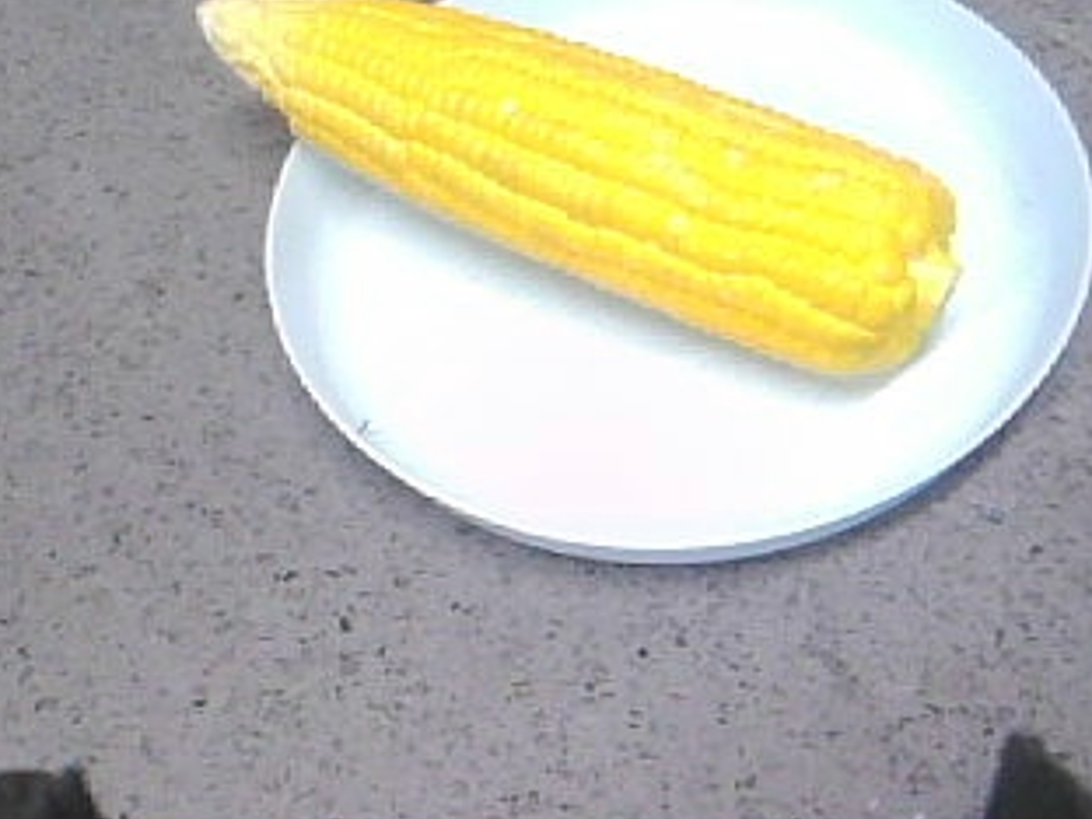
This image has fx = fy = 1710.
How wide is the corn, so I know how far to open the claw? Answer in meters. No need to be exact. -> 0.04 m.
Give me a length estimate for the corn. Answer in meters. No need to be exact. -> 0.18 m.
How much distance lies between the plate at (551,411) and the corn at (705,204), point to point? Answer in meters. No need to be exact. -> 0.06 m.
Depth reading at the plate? Answer in meters. No need to be exact. -> 0.37 m.
